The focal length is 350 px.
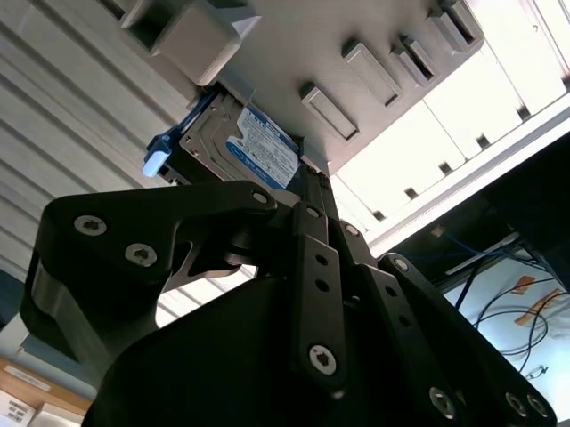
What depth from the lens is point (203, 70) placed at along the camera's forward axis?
0.538ft

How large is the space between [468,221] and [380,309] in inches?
56.18

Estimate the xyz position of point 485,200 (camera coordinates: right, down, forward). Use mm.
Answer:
(744, -40, 1291)

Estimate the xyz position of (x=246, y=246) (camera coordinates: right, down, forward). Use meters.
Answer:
(-0.012, 0.012, 0.115)

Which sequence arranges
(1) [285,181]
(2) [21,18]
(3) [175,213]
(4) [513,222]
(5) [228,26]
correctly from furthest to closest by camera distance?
(4) [513,222] > (2) [21,18] > (1) [285,181] > (5) [228,26] > (3) [175,213]

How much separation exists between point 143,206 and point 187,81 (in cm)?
24.0

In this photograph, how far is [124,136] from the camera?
1.089ft

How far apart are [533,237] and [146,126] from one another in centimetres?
110.2

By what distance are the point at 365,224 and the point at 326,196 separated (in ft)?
0.79

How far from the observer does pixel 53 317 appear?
3.22 inches

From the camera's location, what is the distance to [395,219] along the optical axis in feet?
1.22

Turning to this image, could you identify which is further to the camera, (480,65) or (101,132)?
(101,132)

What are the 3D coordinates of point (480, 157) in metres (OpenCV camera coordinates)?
(0.188, -0.052, 0.335)

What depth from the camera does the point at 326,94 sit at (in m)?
0.30

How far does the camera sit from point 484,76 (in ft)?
0.98

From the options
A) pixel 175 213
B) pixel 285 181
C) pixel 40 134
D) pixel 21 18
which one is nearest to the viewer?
pixel 175 213

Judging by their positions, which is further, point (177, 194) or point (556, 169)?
point (556, 169)

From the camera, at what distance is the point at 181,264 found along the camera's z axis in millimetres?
105

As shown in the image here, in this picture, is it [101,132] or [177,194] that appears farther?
[101,132]

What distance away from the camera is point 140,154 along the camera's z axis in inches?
13.43

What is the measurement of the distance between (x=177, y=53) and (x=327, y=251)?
0.392ft

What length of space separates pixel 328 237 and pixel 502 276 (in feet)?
4.74

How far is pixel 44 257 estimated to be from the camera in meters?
0.08
